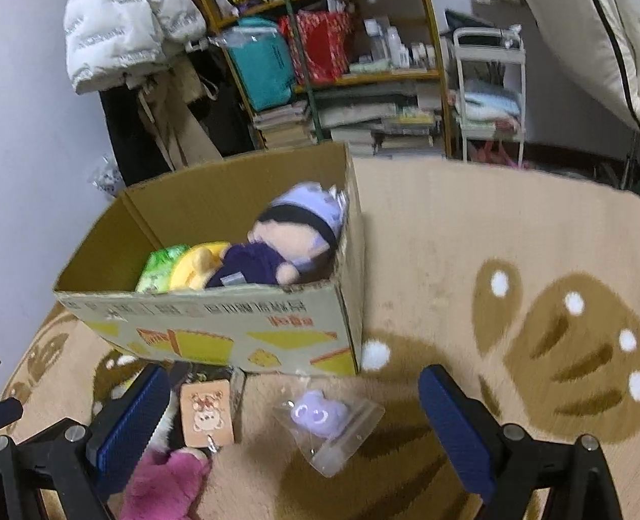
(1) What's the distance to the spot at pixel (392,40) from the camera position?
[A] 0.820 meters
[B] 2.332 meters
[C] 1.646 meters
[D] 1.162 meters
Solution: [A] 0.820 meters
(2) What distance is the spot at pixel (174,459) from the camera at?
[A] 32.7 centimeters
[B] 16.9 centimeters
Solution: [B] 16.9 centimeters
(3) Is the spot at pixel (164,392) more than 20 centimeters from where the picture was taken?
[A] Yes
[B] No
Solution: [B] No
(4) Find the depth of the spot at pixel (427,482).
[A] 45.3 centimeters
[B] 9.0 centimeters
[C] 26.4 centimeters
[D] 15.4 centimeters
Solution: [D] 15.4 centimeters
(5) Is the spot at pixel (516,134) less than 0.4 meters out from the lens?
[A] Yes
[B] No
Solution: [B] No
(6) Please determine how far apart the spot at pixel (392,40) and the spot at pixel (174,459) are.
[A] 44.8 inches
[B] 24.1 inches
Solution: [A] 44.8 inches
